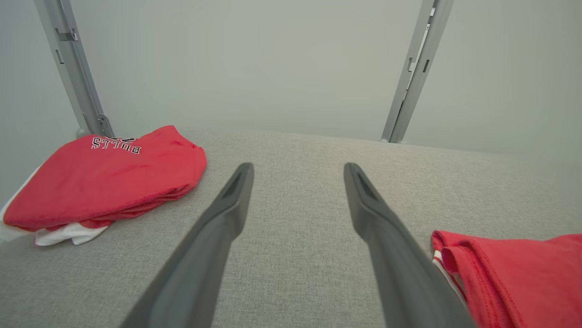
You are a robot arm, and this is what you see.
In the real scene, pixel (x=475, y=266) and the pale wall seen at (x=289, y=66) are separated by 626 mm, point to point.
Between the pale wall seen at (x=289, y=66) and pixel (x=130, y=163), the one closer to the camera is pixel (x=130, y=163).
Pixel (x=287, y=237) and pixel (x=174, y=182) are 144 mm apart.
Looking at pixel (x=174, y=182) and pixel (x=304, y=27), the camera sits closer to pixel (x=174, y=182).
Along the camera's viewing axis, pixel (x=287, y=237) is 240 mm out.
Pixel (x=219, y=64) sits 665 mm from the camera.
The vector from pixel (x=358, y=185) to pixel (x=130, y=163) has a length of 297 mm.
